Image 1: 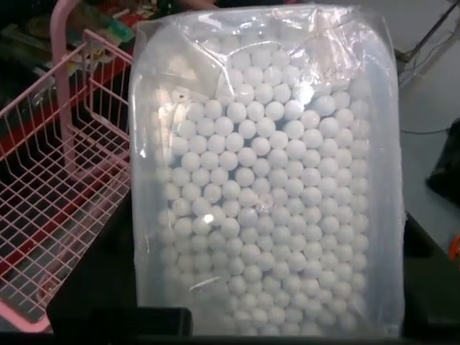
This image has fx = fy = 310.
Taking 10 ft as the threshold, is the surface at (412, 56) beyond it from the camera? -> no
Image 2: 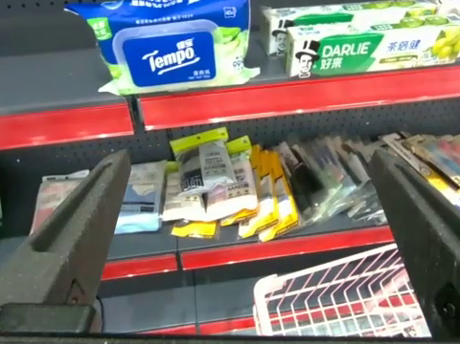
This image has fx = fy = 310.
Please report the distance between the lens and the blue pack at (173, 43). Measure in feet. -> 1.1 ft
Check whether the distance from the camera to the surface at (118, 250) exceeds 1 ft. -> yes
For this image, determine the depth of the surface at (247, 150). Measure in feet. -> 2.7 ft
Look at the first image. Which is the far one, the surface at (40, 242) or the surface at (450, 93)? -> the surface at (450, 93)
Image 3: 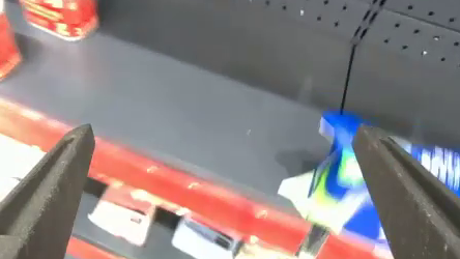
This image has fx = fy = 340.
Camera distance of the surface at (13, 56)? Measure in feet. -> 1.2 ft
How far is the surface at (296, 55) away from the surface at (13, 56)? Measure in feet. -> 1.1 ft
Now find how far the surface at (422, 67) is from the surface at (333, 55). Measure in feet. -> 0.4 ft
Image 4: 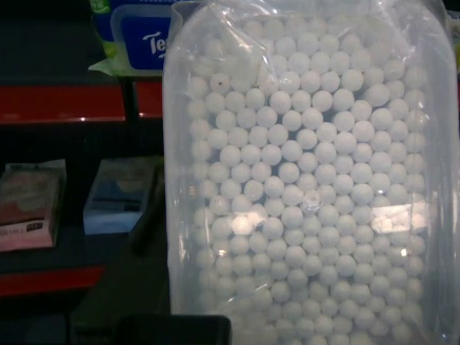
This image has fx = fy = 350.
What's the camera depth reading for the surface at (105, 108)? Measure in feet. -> 1.4 ft
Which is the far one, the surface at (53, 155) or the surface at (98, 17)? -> the surface at (53, 155)
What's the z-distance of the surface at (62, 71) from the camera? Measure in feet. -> 1.3 ft
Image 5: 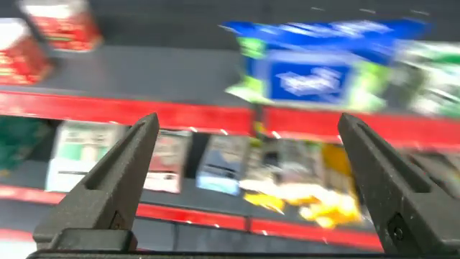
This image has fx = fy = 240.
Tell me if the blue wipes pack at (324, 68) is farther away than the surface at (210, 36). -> no
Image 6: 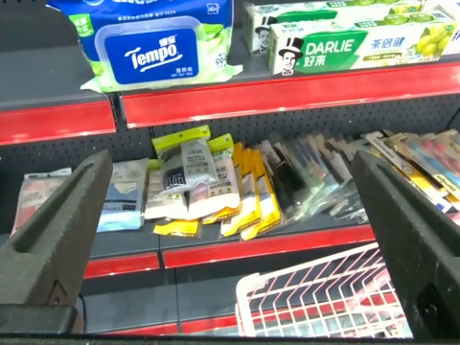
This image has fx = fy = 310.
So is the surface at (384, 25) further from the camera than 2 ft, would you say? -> no
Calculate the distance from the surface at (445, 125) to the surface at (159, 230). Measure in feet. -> 2.7 ft
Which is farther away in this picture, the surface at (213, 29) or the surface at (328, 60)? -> the surface at (328, 60)
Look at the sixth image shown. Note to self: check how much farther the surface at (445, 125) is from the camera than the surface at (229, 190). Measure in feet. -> 0.7 ft
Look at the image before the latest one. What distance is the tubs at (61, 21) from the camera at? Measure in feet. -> 1.3 ft
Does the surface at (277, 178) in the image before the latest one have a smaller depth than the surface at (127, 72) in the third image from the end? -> no
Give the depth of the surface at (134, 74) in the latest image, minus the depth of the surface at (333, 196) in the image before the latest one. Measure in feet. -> -0.8 ft
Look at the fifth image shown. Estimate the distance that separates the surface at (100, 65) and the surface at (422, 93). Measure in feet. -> 1.6 ft
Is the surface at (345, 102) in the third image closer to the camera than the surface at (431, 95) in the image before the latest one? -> no
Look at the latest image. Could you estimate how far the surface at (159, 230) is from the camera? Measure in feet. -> 2.4 ft
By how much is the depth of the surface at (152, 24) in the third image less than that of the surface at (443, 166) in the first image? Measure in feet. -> 3.7 ft
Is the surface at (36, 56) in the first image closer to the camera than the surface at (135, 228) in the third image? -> no
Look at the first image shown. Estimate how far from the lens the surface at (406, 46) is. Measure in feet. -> 7.0 ft
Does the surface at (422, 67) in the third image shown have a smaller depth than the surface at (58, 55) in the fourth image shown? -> no
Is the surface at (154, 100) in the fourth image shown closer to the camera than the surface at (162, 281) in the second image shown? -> yes
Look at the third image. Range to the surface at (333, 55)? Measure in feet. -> 1.6 ft
